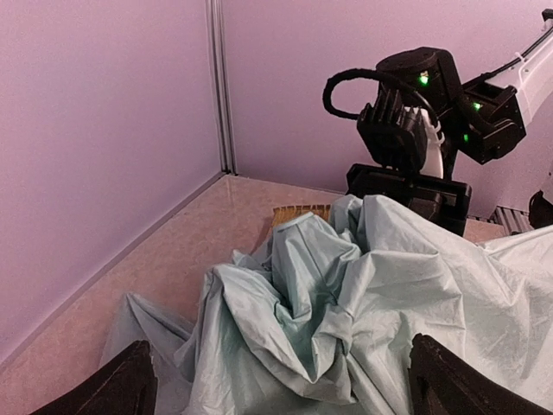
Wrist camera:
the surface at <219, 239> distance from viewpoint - 22.3 inches
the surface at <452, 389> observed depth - 2.5 inches
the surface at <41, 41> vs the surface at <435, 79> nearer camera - the surface at <435, 79>
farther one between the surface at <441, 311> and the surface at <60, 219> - the surface at <60, 219>
